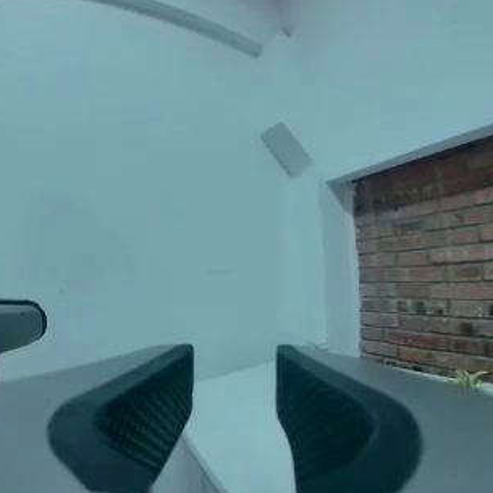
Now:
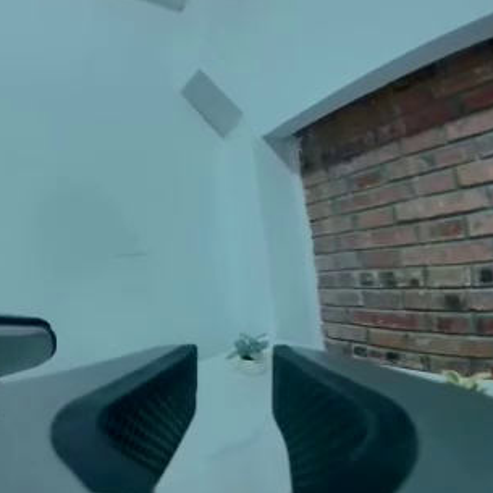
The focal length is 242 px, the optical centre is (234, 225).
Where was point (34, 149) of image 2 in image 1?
[146, 178]
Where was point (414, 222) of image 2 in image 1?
[444, 264]
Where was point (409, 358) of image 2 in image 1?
[430, 371]
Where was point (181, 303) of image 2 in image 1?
[253, 314]
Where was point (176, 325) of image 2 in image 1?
[248, 332]
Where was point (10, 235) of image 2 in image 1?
[125, 249]
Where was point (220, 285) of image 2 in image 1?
[282, 302]
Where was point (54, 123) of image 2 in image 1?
[161, 157]
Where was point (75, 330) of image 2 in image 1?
[172, 331]
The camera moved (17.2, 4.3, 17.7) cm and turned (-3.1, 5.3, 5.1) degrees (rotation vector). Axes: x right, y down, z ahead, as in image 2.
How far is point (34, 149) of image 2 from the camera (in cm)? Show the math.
Match in image 1: (146, 178)
Lens distortion: too large to triangulate
Depth ~ 52.7 cm
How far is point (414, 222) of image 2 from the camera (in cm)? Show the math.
Match in image 1: (444, 264)
Lens distortion: too large to triangulate
Depth ~ 54.9 cm
